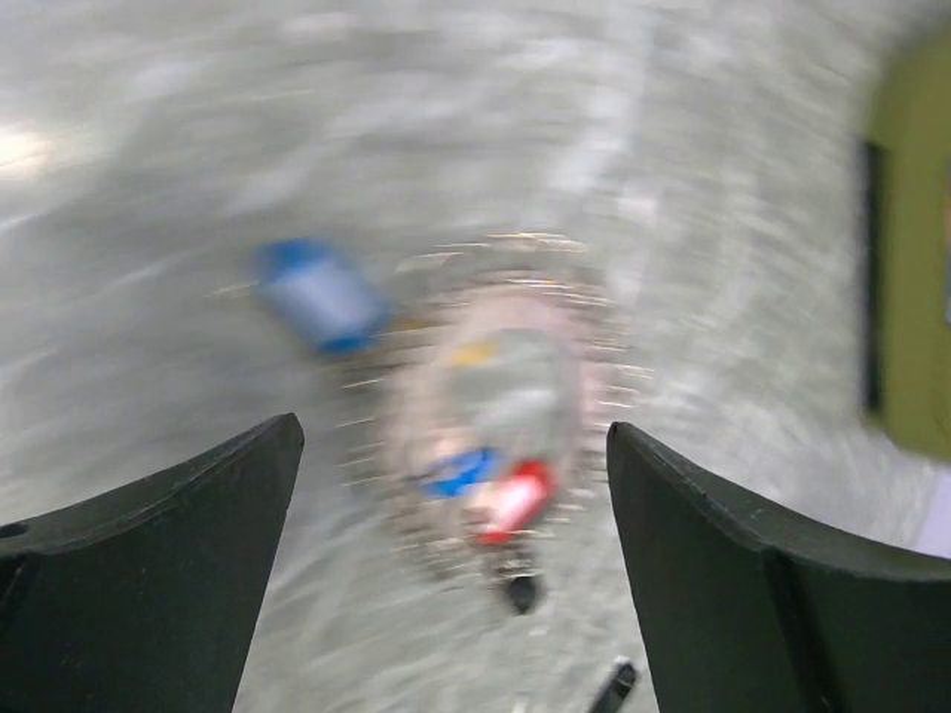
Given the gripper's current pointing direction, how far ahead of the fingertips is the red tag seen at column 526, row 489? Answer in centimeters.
5.9 centimeters.
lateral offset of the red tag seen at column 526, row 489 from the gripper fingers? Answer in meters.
It's 0.033 meters to the right.
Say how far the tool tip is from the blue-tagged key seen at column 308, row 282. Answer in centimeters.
9.8 centimeters from the fingertips.
